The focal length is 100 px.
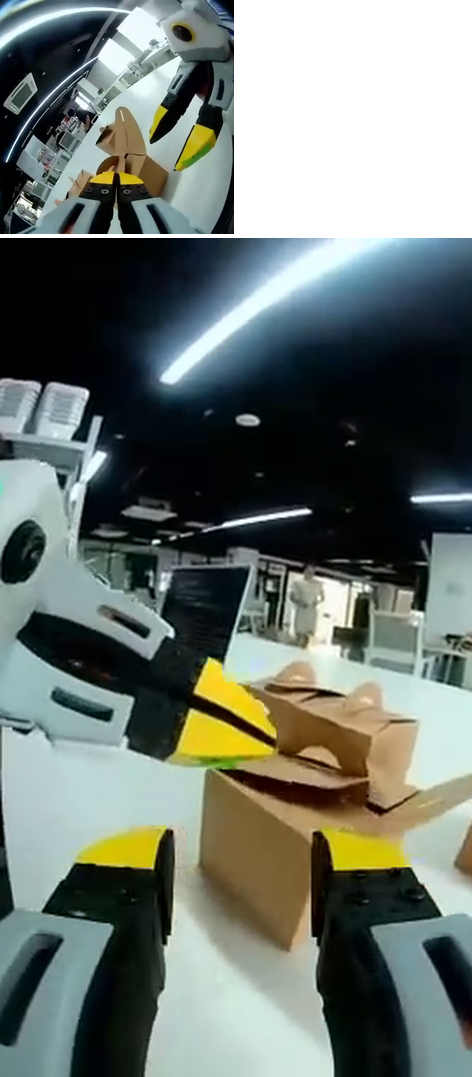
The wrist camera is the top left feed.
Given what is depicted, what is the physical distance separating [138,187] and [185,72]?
5.66 inches

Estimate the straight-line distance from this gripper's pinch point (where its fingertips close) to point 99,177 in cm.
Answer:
3.3

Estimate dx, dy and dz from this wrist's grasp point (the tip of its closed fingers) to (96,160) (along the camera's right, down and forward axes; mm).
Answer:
(-90, 149, 338)

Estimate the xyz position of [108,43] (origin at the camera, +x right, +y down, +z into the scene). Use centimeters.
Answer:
(-33.9, -329.3, 373.6)

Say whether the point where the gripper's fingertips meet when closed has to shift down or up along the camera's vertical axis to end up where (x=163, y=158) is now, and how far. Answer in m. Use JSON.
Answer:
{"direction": "down", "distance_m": 0.031}

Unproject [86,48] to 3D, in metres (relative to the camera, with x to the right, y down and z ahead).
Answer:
(-1.153, -2.749, 3.266)

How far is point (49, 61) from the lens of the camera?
2.01 meters

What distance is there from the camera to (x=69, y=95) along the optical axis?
5191mm

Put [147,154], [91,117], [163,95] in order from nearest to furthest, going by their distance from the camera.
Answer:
[147,154] < [163,95] < [91,117]

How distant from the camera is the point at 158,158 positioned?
213 mm

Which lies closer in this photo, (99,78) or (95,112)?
(95,112)

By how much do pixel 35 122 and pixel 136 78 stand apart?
4817 mm

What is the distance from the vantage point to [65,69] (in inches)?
126.28

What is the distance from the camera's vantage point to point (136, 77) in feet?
13.34

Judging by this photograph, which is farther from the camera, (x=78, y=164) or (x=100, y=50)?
(x=100, y=50)

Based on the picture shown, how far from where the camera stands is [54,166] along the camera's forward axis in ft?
7.71

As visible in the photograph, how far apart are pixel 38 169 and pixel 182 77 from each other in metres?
5.09

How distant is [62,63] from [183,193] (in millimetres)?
3741

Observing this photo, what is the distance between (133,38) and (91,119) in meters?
3.56

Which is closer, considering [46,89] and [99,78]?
[46,89]

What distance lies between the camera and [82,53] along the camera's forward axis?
3.45m

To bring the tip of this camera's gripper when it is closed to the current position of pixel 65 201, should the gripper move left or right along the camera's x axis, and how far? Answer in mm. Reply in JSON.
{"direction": "left", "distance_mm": 25}

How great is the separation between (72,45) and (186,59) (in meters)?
3.43

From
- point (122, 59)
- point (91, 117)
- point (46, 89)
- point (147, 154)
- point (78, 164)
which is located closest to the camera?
point (147, 154)

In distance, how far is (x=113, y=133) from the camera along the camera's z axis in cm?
30.6

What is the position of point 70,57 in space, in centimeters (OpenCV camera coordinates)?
(-156.0, -209.5, 284.9)

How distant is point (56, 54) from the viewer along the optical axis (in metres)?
2.08
